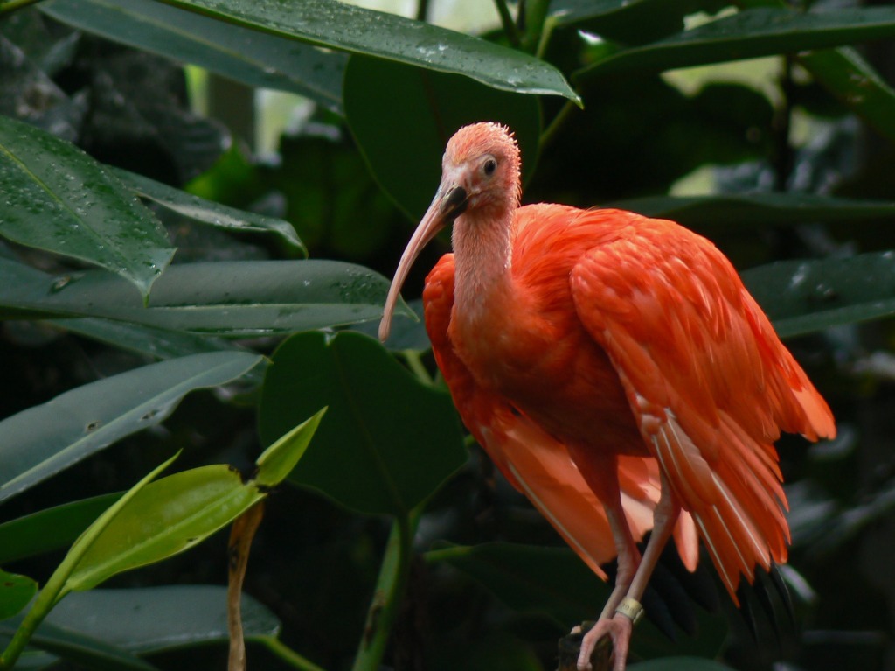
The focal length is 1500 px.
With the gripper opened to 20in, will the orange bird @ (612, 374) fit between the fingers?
Yep.
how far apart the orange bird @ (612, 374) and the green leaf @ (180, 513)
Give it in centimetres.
Approx. 40.7cm.
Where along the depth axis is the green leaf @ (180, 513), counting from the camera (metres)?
Approx. 0.759m.
